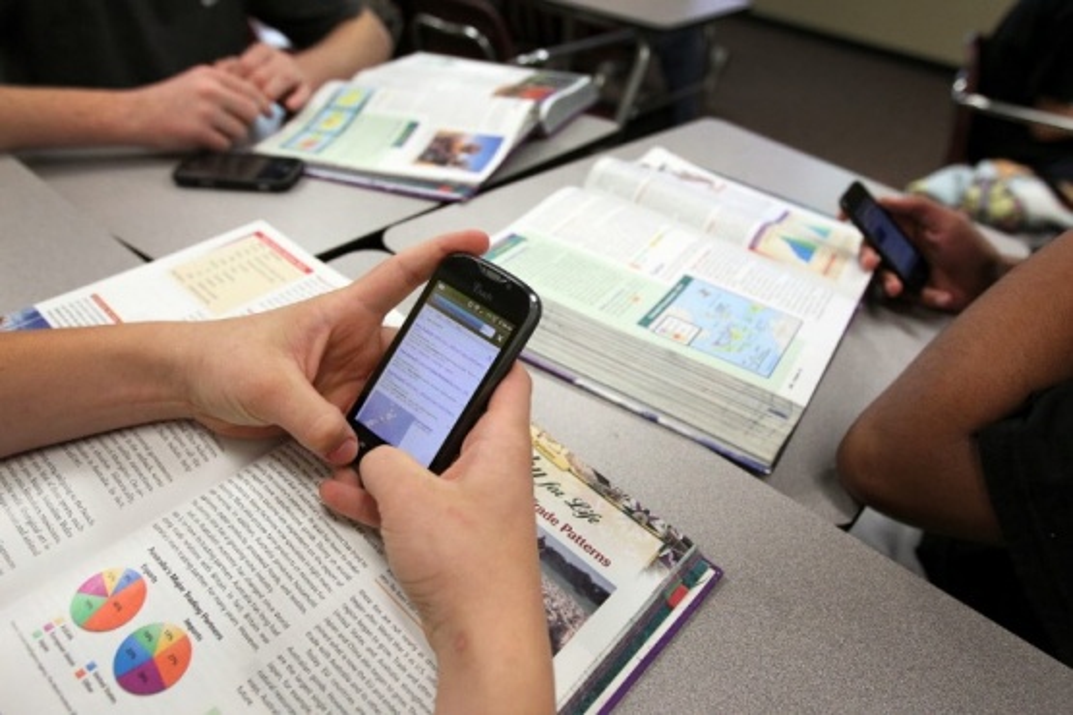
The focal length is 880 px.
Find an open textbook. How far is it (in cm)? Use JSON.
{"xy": [687, 296], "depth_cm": 61.7}
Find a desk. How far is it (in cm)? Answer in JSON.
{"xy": [298, 209], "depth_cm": 70.2}
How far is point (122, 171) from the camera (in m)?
0.735
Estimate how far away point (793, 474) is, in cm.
53.2
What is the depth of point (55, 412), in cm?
46.3
